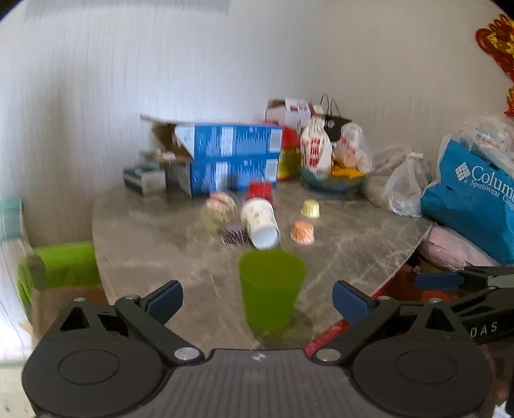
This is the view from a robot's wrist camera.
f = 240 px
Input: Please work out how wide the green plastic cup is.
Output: Something like 0.063 m.
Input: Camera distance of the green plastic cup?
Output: 0.279 m from the camera.
